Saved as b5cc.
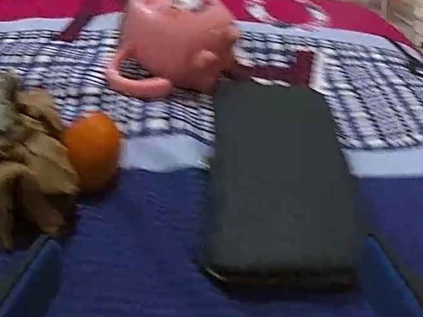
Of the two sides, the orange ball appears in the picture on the left.
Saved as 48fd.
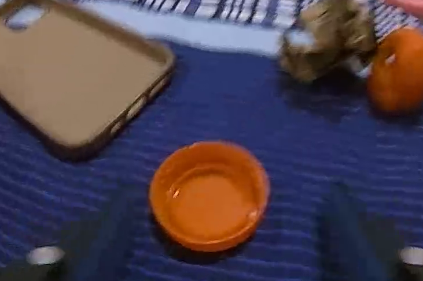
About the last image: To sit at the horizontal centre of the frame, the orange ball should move left.
